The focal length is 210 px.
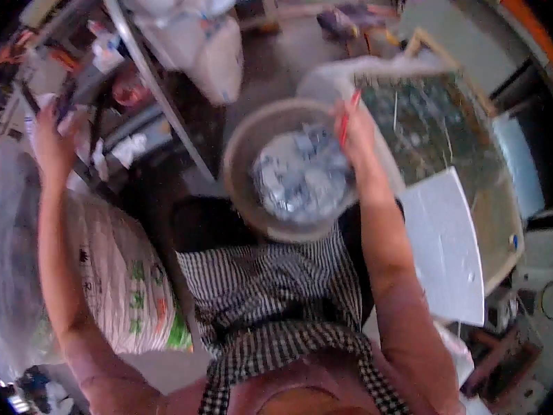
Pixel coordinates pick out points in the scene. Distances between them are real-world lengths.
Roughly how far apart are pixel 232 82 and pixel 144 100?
41.5cm

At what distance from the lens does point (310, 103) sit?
0.880 meters

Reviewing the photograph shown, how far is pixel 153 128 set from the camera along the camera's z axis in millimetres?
678

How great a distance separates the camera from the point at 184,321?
0.807 meters

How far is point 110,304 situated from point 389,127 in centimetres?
117.1

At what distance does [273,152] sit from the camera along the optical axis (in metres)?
0.919

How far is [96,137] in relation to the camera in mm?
666

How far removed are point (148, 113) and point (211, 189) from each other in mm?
443

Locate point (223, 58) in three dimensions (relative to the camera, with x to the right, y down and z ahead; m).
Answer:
(-0.230, -0.652, 0.743)

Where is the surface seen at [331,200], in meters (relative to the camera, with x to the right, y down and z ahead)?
(0.227, -0.029, 0.861)

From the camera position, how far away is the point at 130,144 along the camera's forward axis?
65.7cm

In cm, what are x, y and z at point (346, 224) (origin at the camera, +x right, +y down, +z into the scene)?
(16.6, 4.1, 48.7)

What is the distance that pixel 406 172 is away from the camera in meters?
0.650

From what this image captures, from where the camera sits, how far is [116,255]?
21.15 inches

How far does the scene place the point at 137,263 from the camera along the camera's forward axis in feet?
2.066

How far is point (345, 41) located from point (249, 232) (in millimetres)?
1255
